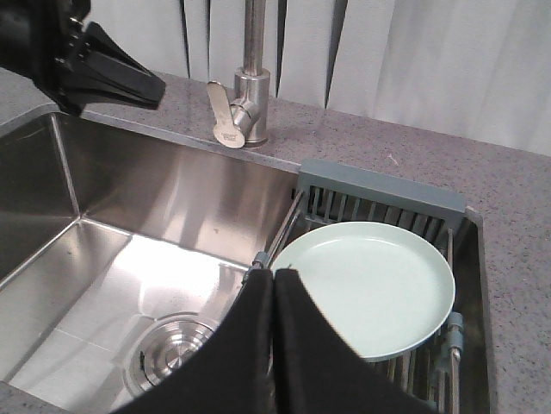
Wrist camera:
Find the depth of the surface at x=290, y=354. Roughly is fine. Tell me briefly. About 8 centimeters from the camera.
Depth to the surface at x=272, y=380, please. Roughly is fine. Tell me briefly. 10 centimeters or so.
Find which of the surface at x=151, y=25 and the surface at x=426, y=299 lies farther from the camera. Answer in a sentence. That would be the surface at x=151, y=25.
